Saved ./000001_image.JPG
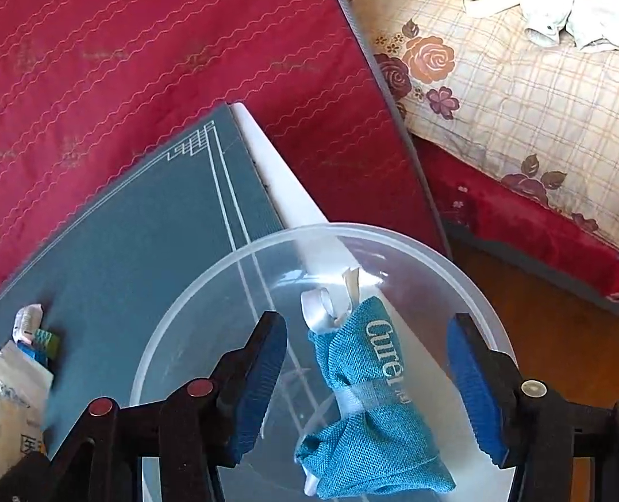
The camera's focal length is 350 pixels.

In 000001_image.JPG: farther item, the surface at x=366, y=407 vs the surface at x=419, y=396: The surface at x=419, y=396
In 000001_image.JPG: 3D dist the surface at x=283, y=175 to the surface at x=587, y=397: 32.5 in
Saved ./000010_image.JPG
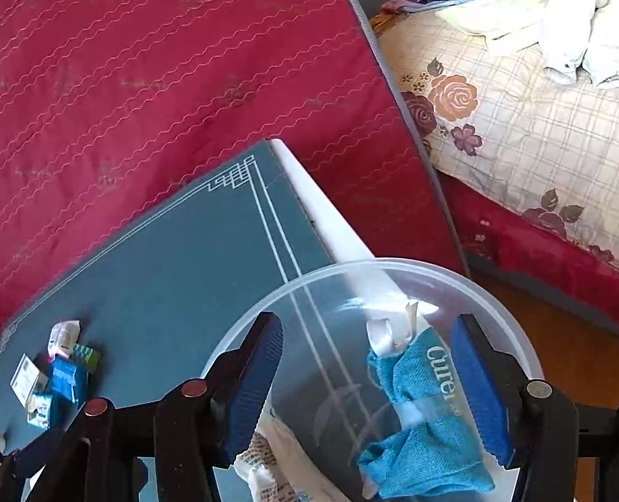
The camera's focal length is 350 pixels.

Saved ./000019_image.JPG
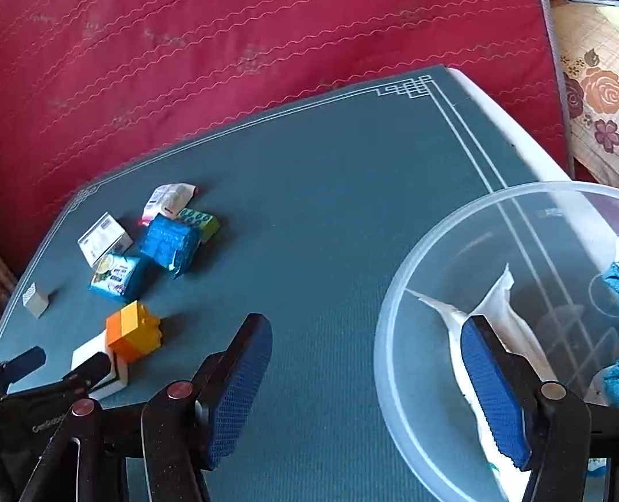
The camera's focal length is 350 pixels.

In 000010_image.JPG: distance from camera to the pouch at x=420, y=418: 6.3 in
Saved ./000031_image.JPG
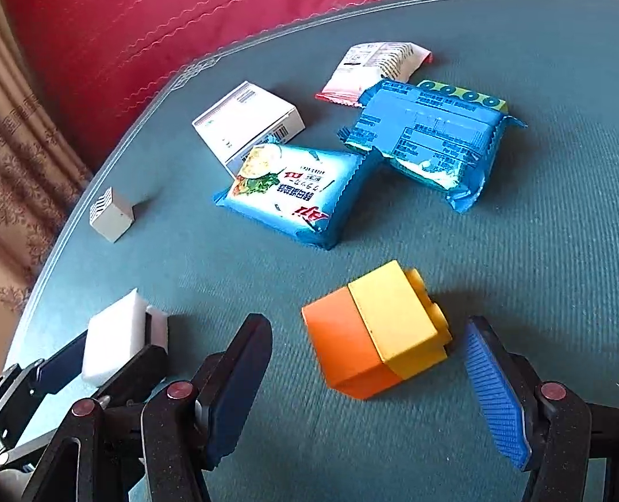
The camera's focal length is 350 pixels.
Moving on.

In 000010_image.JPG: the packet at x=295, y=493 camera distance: 6.1 in
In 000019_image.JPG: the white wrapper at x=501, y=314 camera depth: 6.1 in
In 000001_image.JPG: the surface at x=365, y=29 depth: 31.6 in
